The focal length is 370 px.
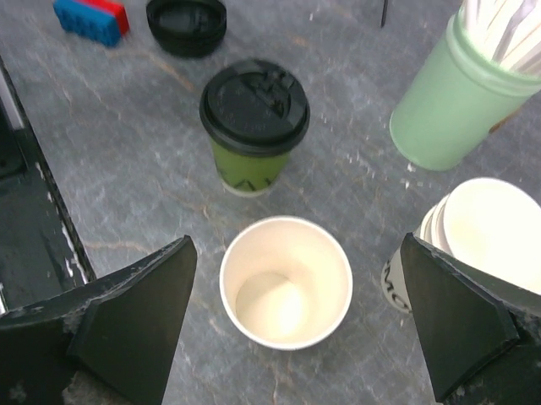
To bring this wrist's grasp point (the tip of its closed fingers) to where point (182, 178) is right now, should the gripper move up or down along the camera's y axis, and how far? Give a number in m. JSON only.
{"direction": "up", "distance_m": 0.042}

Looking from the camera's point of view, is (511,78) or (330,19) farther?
(330,19)

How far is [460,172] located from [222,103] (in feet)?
1.03

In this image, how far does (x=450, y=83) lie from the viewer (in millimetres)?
339

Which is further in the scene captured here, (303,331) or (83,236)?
(83,236)

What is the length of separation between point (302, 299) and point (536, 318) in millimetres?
283

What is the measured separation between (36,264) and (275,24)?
405 millimetres

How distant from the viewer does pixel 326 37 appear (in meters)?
0.51

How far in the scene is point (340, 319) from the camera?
0.23 meters

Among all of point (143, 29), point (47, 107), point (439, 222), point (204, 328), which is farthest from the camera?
point (143, 29)

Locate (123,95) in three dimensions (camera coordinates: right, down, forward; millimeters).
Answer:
(-163, -120, 422)

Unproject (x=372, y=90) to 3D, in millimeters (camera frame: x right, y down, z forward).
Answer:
(136, -149, 476)

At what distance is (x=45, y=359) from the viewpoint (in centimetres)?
6.6

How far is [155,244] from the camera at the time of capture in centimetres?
35.4

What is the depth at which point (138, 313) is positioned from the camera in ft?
0.33

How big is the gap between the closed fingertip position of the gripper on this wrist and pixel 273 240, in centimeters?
13.5

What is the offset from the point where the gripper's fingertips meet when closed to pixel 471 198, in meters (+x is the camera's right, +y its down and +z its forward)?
(0.130, -0.020, 0.097)

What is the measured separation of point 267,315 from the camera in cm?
33.3

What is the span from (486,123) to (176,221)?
0.33 meters

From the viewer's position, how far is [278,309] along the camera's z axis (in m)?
0.34

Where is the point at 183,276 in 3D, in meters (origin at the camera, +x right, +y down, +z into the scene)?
(-0.031, 0.027, 0.137)

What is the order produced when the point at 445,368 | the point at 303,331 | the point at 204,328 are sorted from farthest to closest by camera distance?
the point at 204,328 > the point at 303,331 > the point at 445,368

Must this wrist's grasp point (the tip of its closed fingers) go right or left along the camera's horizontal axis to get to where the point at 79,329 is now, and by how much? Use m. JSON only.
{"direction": "left", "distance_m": 0.049}

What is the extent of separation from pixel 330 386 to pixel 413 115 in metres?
0.30

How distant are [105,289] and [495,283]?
10.0 centimetres

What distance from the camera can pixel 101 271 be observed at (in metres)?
0.34

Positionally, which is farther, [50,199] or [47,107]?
[47,107]
